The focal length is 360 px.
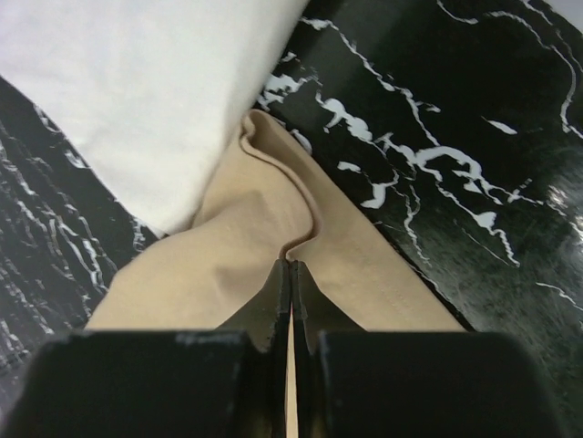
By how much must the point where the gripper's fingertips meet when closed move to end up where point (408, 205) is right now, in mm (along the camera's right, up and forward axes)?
(56, 28, 22)

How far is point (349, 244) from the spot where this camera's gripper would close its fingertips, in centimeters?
5.1

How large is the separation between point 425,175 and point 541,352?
96 mm

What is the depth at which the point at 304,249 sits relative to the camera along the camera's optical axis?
189 mm

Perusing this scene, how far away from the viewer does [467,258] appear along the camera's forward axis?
0.541ft

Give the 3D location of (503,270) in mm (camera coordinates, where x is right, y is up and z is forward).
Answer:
(93, -21, 158)

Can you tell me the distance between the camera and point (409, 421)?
0.096ft

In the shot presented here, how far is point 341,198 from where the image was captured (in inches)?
7.30

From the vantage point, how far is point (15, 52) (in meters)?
0.271

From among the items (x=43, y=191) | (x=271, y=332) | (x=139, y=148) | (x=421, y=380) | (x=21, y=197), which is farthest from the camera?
(x=21, y=197)

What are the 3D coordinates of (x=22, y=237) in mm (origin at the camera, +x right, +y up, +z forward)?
(-331, -18, 428)

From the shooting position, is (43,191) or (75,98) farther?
(43,191)

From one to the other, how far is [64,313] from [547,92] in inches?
20.12

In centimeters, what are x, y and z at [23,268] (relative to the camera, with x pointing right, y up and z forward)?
(-35.4, -5.9, 45.9)

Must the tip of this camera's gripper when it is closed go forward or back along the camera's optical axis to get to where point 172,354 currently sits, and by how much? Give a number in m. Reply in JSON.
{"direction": "back", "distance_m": 0.116}

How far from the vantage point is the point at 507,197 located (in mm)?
148

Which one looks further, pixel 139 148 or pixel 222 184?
pixel 139 148

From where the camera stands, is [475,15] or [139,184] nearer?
[475,15]

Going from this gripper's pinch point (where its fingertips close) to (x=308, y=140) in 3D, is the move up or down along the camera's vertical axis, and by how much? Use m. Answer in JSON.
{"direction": "up", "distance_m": 0.062}

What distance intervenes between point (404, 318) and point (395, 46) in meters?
0.130

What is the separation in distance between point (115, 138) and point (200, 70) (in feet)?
0.326

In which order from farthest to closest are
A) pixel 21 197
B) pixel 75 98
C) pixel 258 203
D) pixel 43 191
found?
pixel 21 197 > pixel 43 191 > pixel 75 98 > pixel 258 203

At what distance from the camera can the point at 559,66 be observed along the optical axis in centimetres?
12.7

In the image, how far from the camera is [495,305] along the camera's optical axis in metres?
0.165

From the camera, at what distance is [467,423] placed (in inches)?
1.14

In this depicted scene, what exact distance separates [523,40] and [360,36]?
64 mm

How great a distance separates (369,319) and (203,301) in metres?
0.104
